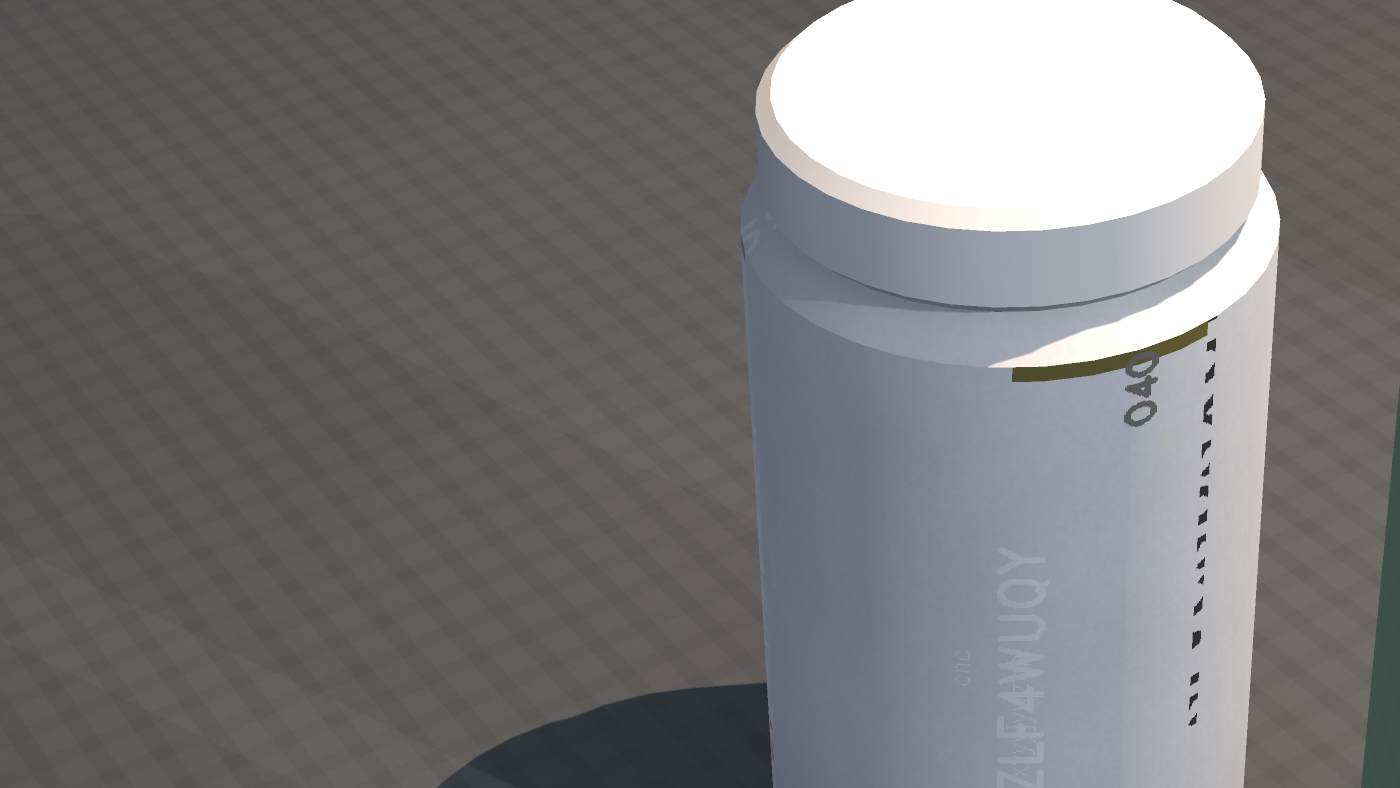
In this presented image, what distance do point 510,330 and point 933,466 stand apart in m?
0.209

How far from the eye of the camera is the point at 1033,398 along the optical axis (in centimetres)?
37.0

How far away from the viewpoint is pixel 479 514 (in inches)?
20.82

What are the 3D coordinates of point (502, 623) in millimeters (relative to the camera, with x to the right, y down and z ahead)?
(-33, 39, 504)

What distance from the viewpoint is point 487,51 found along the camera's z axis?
66.7 centimetres

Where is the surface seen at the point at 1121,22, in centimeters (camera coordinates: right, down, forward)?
(5.6, -4.9, 39.5)

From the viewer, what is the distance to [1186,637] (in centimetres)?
40.2

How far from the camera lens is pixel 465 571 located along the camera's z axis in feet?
1.693

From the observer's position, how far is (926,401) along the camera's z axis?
37.3cm

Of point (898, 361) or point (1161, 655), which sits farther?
point (1161, 655)

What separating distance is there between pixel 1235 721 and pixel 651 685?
0.347 feet

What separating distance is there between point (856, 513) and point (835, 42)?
62 mm

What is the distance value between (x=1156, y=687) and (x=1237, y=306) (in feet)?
0.188

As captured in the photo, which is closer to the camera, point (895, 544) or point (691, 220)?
point (895, 544)

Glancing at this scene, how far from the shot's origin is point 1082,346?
1.205 feet

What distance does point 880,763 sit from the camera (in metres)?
0.413

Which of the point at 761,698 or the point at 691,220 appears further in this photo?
the point at 691,220

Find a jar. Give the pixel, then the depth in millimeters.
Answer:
[1009, 394], 369 millimeters
